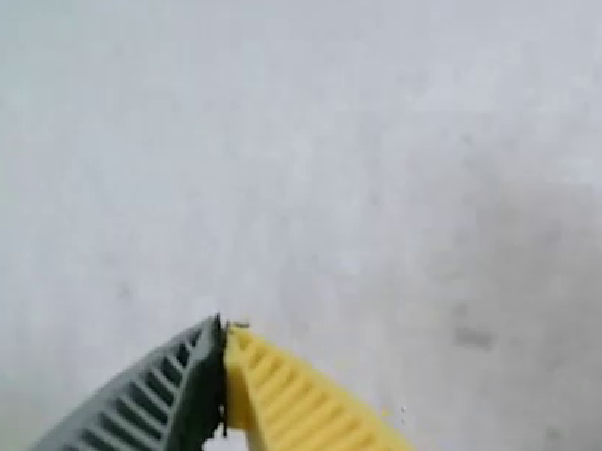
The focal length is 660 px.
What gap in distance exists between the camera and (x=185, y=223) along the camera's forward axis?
27.7 cm

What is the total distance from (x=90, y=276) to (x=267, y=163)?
0.090 m

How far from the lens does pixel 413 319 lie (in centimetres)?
25.0

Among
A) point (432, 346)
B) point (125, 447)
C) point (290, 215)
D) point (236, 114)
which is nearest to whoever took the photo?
point (125, 447)

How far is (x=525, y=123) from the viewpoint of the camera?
0.298 meters

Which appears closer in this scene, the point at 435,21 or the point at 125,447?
the point at 125,447

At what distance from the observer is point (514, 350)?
242mm

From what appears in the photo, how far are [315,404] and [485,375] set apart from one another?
5.87 inches

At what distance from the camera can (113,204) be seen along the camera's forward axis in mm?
284

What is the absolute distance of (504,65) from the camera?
0.318 meters

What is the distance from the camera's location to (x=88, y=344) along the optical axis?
0.810 feet

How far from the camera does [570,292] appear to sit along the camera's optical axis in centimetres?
25.4

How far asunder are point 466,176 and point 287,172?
0.076 meters

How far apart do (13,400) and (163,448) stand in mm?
169

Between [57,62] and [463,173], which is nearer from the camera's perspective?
[463,173]

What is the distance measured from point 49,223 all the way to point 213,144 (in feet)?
0.263

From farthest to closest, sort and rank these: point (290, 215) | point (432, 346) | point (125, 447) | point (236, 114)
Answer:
1. point (236, 114)
2. point (290, 215)
3. point (432, 346)
4. point (125, 447)

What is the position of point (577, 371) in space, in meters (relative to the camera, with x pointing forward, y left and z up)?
(0.237, -0.097, -0.051)

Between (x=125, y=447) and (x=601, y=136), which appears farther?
(x=601, y=136)

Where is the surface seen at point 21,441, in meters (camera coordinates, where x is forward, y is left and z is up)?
(0.227, 0.098, -0.076)

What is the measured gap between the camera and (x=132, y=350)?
24.5 cm

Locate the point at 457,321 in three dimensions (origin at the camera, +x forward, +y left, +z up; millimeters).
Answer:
(249, -58, -36)

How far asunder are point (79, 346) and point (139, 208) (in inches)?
2.58
